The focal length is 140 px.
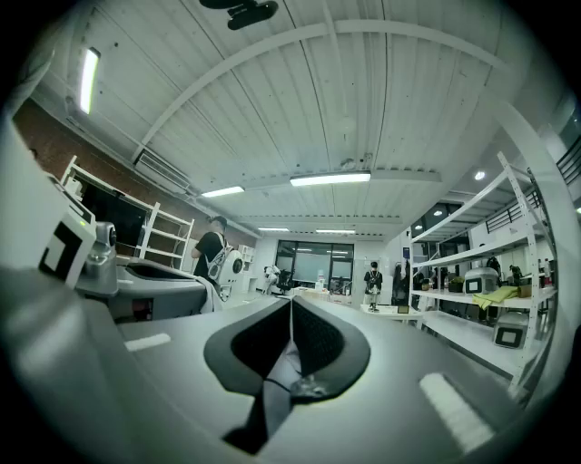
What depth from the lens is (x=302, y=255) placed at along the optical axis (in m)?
5.748

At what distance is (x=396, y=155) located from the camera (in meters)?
1.536

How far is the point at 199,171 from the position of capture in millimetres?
2479

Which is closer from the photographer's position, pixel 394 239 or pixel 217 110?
pixel 217 110

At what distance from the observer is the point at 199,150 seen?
6.270 feet

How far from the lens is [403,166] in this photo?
1.675 m

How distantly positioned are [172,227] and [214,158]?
2316mm

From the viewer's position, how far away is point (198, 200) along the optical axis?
3.470 meters

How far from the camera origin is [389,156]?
1.589 metres

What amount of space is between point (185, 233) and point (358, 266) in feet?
18.279

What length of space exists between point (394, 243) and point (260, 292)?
19.227 ft

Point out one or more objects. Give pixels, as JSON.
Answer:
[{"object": "cloth", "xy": [279, 373]}]

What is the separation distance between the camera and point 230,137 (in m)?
1.677

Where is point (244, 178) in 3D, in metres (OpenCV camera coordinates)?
(-1.029, -1.048, 2.641)

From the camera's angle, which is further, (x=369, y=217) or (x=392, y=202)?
(x=369, y=217)

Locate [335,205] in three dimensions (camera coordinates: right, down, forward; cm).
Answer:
(100.6, -57.5, 325.2)

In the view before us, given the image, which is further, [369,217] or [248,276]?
[248,276]

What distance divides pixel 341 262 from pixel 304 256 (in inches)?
61.26
